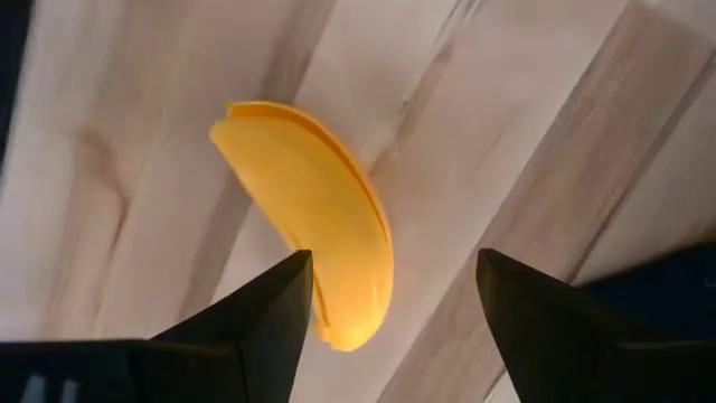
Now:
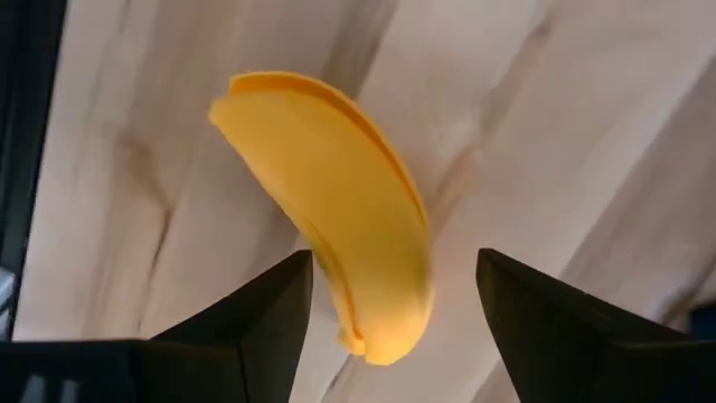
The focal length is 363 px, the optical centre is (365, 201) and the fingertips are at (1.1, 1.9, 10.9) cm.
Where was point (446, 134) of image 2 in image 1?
[370, 137]
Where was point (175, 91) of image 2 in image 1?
[133, 92]
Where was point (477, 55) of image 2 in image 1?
[392, 72]
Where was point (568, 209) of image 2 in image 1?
[473, 204]
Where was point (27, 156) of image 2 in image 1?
out of view
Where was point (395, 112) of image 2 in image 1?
[326, 116]
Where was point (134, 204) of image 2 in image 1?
[93, 195]
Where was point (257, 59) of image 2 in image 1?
[205, 66]
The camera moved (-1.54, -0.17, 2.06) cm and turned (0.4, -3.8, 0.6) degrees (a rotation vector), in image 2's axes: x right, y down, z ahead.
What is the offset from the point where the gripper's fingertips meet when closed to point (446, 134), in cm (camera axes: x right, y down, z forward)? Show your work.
In image 1: (370, 137)
Lens distortion: small
With the camera's turn undone = (370, 137) rotated by (-0.4, 3.8, -0.6) degrees = (393, 139)
Shift in x = 393 - 446 = -53 px
Pixels from centre = 393 - 365 = 28 px
Depth = (focal length * move right - pixels from centre * move ahead) / shift = (363 * (-1.54) - 28 * 2.06) / (-53) = (-559.02 - 57.68) / (-53) = -616.7 / (-53) = 11.6 cm
Right of the camera = (x - centre x) * depth / focal length = (446 - 365) * 11.6 / 363 = 2.6 cm
Down from the camera = (y - centre y) * depth / focal length = (134 - 201) * 11.6 / 363 = -2.1 cm
From the fingertips = (right, down, depth) - fingertips = (2.6, -2.1, 11.6) - (1.1, 1.9, 10.9) = (1.5, -4.0, 0.7) cm
Between the fingers? no
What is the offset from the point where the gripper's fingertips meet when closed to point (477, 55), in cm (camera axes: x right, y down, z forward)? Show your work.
In image 1: (392, 72)
Lens distortion: small
With the camera's turn undone = (392, 72) rotated by (-0.4, 3.8, -0.6) degrees = (415, 74)
Shift in x = 415 - 477 = -62 px
Pixels from centre = 415 - 365 = 50 px
Depth = (focal length * move right - pixels from centre * move ahead) / shift = (363 * (-1.54) - 50 * 2.06) / (-62) = (-559.02 - 103) / (-62) = -662.02 / (-62) = 10.7 cm
Right of the camera = (x - centre x) * depth / focal length = (477 - 365) * 10.7 / 363 = 3.3 cm
Down from the camera = (y - centre y) * depth / focal length = (55 - 201) * 10.7 / 363 = -4.3 cm
From the fingertips = (right, down, depth) - fingertips = (3.3, -4.3, 10.7) - (1.1, 1.9, 10.9) = (2.2, -6.2, -0.2) cm
Between the fingers? no
